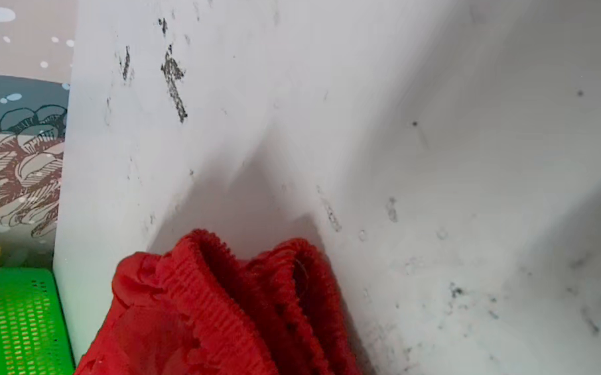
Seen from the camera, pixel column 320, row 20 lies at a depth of 177 millimeters.
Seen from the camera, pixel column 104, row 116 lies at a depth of 420 millimeters.
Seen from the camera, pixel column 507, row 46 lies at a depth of 120 millimeters.
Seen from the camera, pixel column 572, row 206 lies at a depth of 109 millimeters.
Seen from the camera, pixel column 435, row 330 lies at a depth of 143 millimeters.
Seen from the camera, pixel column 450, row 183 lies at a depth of 136 millimeters.
